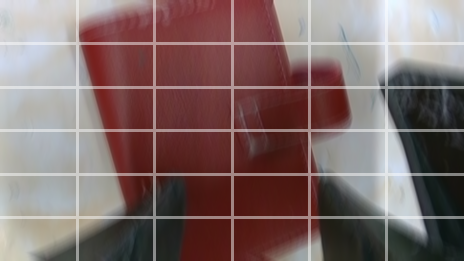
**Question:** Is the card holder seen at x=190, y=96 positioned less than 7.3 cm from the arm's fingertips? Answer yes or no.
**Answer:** yes

